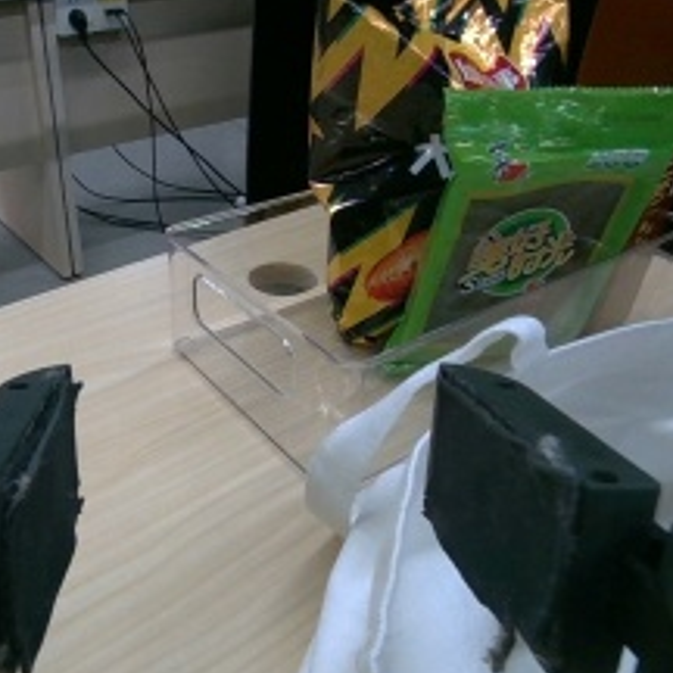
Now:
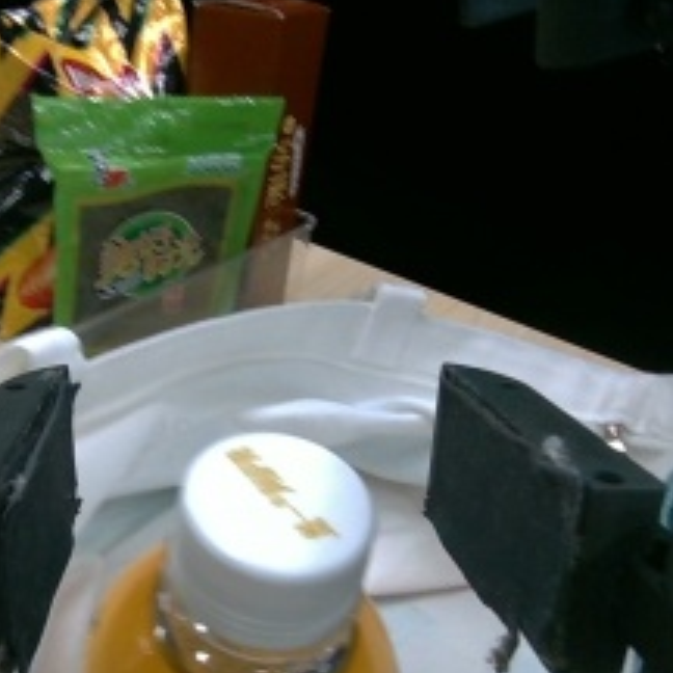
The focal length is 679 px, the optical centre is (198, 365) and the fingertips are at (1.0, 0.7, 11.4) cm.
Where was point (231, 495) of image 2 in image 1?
out of view
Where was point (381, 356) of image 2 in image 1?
out of view
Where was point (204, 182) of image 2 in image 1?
[600, 178]
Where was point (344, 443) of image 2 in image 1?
out of view
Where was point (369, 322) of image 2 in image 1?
out of view
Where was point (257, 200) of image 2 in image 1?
[648, 199]
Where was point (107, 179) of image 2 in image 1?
[506, 172]
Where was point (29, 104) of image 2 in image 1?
[431, 97]
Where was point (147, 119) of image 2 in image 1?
[560, 112]
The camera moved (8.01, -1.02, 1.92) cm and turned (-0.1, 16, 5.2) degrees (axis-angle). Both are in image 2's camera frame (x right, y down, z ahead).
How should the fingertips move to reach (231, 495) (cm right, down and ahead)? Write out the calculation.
Same point in image 1: out of view, so can't triangulate
Depth ~ 12.0 cm
Right of the camera = (x - centre x) * depth / focal length = (231 - 198) * 12.0 / 679 = 0.6 cm
Down from the camera = (y - centre y) * depth / focal length = (495 - 365) * 12.0 / 679 = 2.3 cm
From the fingertips = (right, down, depth) - fingertips = (0.6, 2.3, 12.0) - (1.0, 0.7, 11.4) = (-0.4, 1.6, 0.6) cm
Between the fingers? maybe
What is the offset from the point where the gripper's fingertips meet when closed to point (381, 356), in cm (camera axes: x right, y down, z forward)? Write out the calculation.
Same point in image 1: out of view, so can't triangulate
Depth ~ 31.1 cm
Right of the camera = (x - centre x) * depth / focal length = (381 - 198) * 31.1 / 679 = 8.4 cm
Down from the camera = (y - centre y) * depth / focal length = (356 - 365) * 31.1 / 679 = -0.4 cm
From the fingertips = (right, down, depth) - fingertips = (8.4, -0.4, 31.1) - (1.0, 0.7, 11.4) = (7.4, -1.1, 19.7) cm
Between the fingers? no
